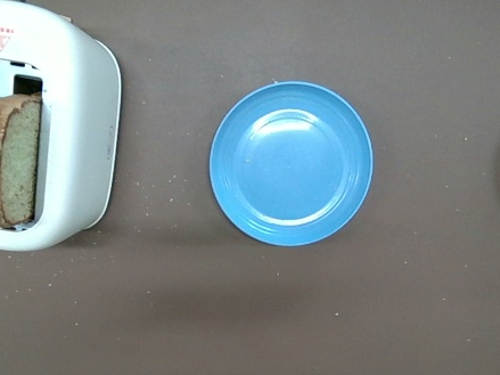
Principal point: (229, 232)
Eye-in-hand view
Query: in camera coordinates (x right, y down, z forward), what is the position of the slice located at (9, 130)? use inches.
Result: (-6.5, -3.0, 13.0)
